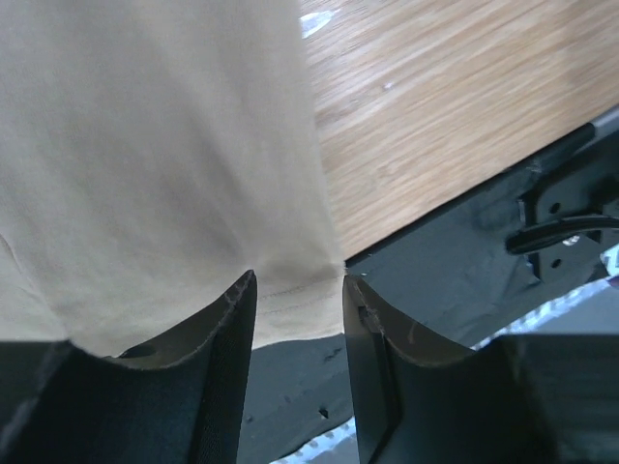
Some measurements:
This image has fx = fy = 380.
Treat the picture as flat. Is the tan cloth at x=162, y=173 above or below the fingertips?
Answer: above
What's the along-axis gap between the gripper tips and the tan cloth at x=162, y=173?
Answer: 1.7 centimeters
